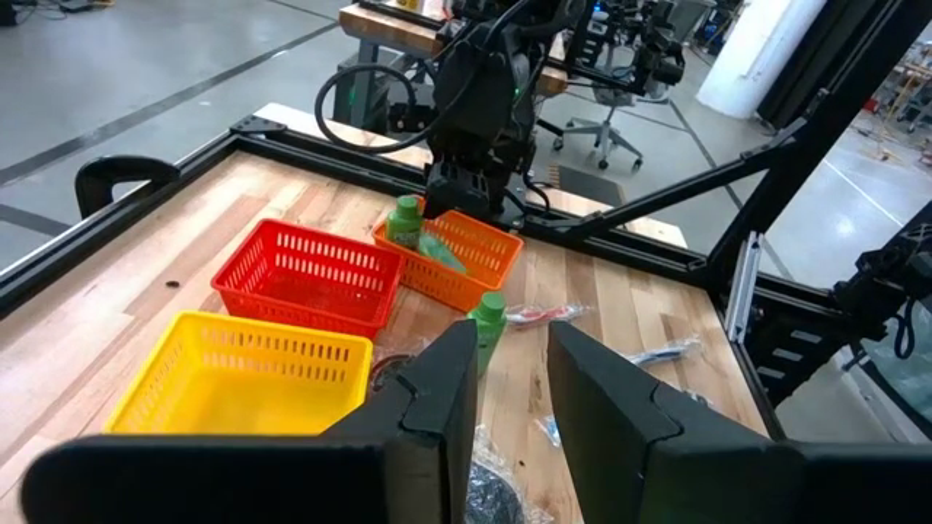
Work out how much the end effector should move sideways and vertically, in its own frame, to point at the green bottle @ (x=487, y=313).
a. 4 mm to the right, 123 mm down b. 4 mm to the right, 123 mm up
a.

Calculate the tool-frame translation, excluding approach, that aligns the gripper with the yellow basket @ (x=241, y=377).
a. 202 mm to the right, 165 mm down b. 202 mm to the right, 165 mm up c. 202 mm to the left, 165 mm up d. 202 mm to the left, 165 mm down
d.

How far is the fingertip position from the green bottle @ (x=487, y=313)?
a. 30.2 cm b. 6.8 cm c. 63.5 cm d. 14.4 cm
a.

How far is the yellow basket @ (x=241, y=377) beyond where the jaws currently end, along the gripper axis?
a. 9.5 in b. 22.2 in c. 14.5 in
a.

